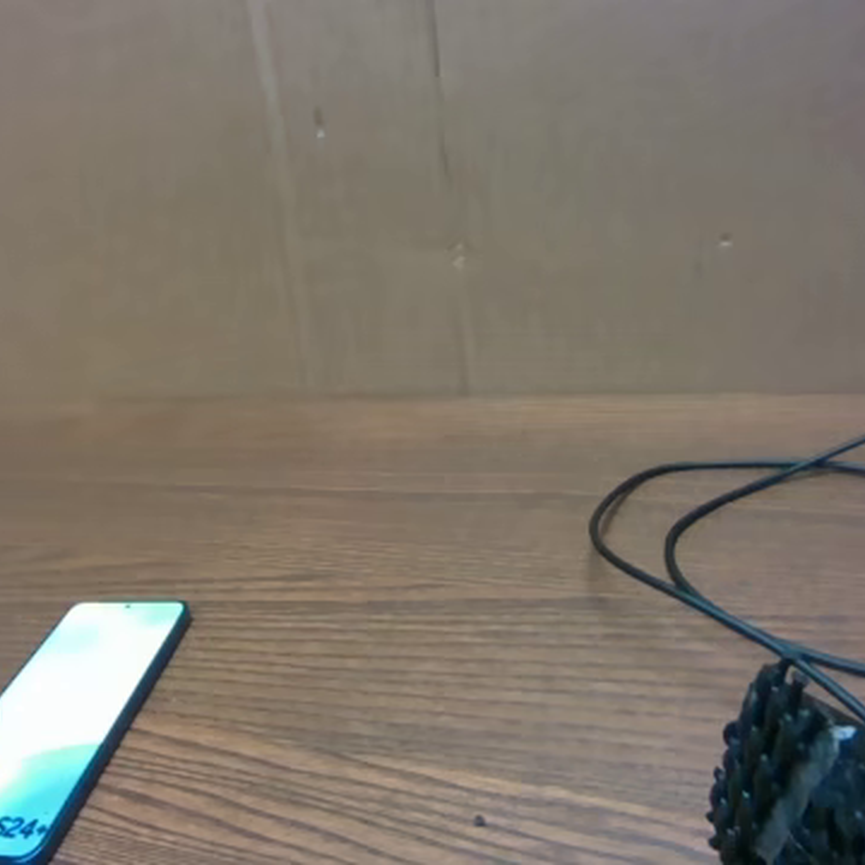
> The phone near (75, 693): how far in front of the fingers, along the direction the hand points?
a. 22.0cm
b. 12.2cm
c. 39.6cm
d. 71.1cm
a
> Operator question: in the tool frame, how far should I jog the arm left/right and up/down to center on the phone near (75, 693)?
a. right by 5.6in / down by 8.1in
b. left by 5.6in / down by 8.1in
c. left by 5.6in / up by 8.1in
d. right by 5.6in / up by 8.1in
b
